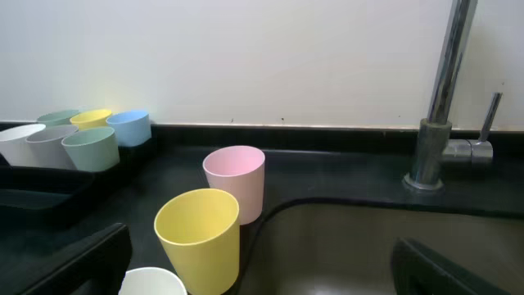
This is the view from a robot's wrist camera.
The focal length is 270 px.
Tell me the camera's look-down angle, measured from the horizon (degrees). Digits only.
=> 28
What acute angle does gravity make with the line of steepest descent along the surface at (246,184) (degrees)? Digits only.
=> 7
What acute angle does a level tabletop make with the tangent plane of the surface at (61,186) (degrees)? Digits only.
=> 84
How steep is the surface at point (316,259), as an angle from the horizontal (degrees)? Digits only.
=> 1
